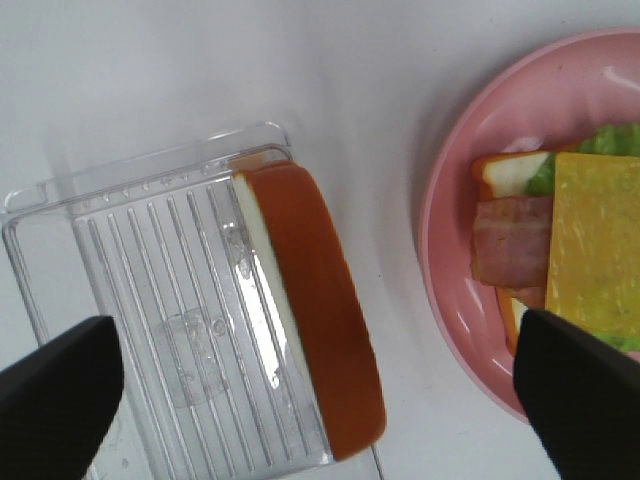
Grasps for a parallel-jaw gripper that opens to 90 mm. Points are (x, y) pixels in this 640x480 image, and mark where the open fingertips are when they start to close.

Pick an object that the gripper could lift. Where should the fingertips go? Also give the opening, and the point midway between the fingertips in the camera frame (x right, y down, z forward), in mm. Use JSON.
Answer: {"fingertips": [[264, 315], [383, 278]], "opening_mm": 43, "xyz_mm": [2, 27, 169]}

